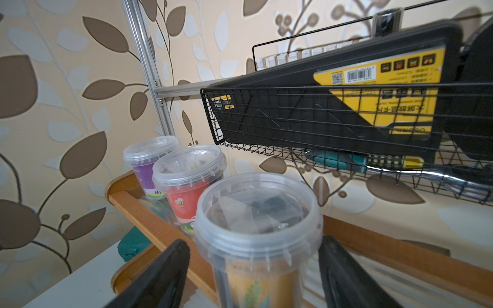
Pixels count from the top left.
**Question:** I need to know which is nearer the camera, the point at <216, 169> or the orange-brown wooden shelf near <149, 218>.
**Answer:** the point at <216, 169>

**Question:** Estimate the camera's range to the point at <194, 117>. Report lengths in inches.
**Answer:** 22.8 inches

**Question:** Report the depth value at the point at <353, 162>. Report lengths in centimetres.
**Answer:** 17.5 centimetres

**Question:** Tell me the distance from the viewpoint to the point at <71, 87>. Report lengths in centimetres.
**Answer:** 47.8 centimetres

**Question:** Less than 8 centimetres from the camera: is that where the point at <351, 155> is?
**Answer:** no

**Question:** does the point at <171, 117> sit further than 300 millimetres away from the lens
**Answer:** yes

